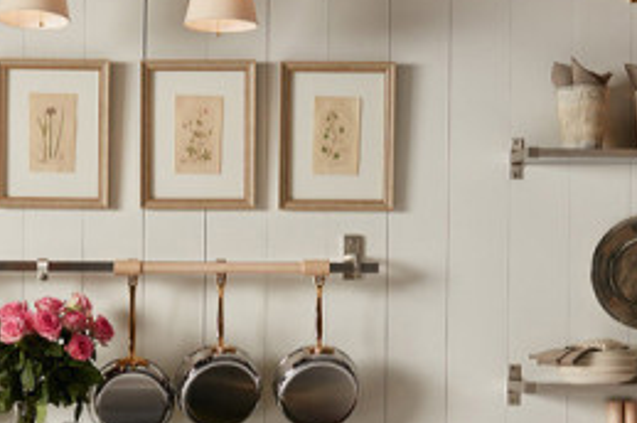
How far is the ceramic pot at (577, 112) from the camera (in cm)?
413.7
